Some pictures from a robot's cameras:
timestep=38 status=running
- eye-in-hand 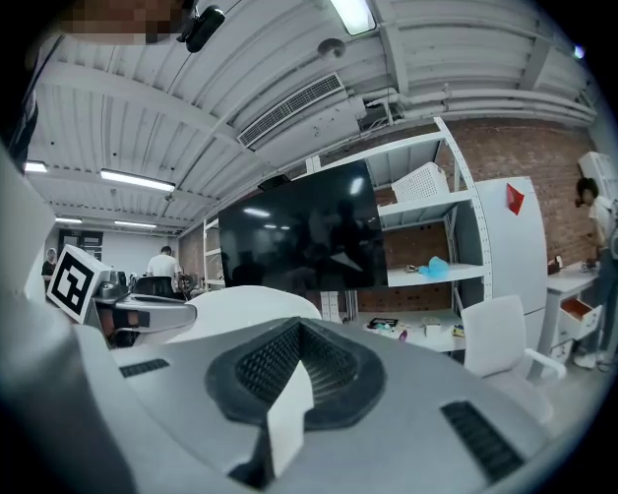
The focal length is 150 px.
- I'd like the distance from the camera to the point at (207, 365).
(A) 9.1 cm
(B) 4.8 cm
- B
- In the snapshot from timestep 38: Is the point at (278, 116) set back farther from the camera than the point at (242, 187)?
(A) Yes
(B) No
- B
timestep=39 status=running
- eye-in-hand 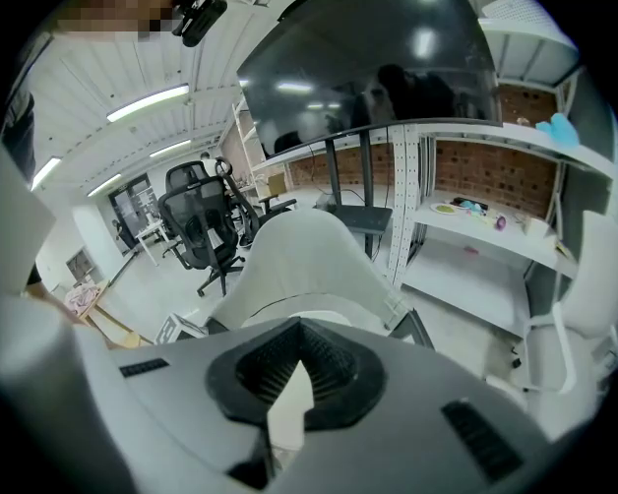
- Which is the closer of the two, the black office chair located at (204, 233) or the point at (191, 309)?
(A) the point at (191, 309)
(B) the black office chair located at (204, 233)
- B
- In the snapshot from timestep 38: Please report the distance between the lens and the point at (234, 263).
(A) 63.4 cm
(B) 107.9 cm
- B
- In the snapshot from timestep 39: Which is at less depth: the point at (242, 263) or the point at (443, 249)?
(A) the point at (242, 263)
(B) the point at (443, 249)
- B
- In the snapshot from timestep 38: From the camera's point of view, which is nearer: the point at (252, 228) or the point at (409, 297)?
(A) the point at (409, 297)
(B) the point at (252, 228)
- B
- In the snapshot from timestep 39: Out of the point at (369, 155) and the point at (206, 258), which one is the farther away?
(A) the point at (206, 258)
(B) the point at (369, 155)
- A
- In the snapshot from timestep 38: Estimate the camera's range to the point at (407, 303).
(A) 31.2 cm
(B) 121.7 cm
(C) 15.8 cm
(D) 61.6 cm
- B
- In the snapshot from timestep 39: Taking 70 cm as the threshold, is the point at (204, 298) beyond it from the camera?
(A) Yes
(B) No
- A
